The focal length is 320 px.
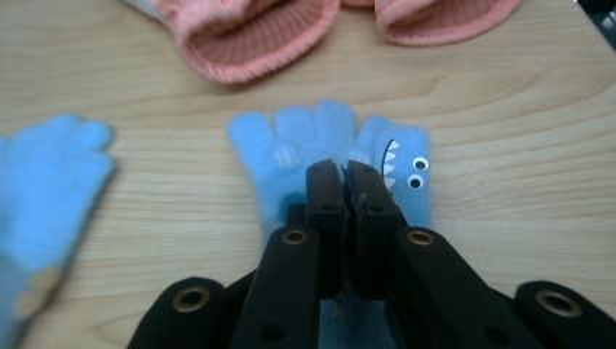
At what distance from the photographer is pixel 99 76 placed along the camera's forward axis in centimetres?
20.9

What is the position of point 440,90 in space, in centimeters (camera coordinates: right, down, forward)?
(7.1, -4.5, 16.6)

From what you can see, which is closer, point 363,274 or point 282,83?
point 363,274

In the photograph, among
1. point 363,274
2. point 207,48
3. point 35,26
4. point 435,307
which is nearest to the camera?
point 435,307

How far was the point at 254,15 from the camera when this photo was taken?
166 millimetres

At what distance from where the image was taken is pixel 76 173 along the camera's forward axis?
0.506 ft

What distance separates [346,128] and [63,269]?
0.135 metres

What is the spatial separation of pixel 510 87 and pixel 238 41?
0.472 feet

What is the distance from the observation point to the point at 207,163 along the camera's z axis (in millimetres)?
159

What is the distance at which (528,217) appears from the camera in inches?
4.95

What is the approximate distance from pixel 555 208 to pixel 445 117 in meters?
0.061

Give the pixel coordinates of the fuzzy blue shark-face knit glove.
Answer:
(330, 156)

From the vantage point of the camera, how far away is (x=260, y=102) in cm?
17.7

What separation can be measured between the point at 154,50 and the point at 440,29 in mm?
186

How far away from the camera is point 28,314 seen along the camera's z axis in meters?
0.122

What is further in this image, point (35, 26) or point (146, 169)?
point (35, 26)

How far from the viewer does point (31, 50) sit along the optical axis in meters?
0.236

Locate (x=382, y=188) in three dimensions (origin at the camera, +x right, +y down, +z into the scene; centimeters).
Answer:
(2.1, 0.4, 8.5)
